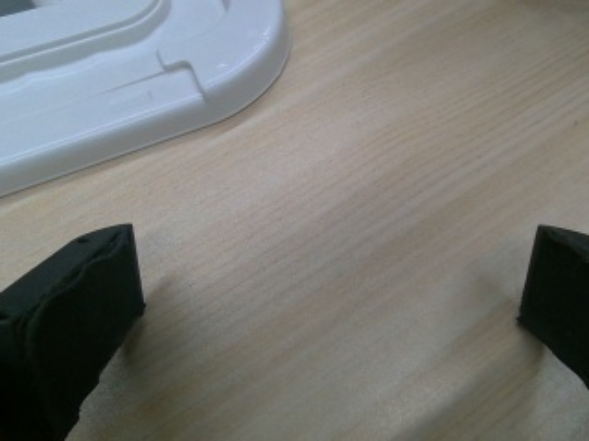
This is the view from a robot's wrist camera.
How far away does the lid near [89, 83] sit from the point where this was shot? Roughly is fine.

12 cm

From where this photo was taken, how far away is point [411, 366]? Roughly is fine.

9 cm

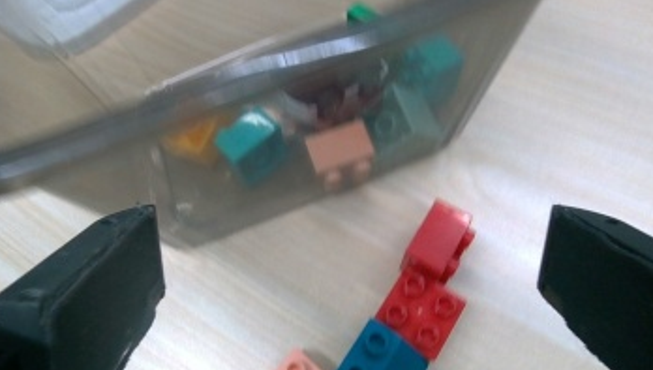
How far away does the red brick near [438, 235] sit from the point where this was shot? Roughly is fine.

19 cm

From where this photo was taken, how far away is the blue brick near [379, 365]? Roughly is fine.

17 cm

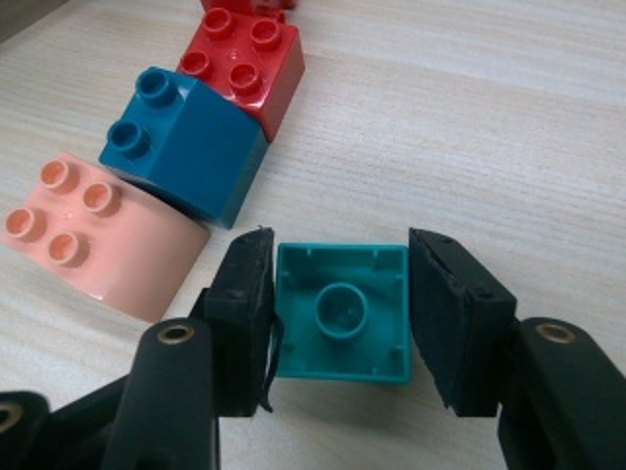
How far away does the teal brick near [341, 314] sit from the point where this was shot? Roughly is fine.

9 cm

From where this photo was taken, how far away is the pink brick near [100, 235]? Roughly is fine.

12 cm

